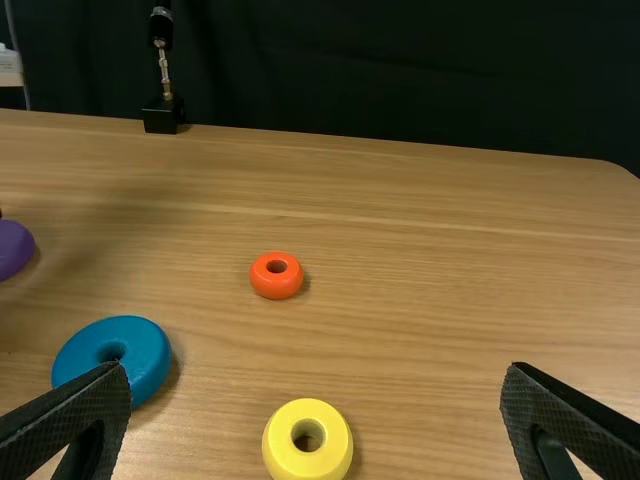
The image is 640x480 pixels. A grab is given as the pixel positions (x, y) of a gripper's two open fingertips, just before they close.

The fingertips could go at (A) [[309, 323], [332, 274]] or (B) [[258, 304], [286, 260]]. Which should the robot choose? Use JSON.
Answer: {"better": "B", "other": "misses"}

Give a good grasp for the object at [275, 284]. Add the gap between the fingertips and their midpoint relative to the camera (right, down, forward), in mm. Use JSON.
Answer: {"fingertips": [[237, 281], [314, 283]], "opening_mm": 64, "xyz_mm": [-31, 34, 324]}

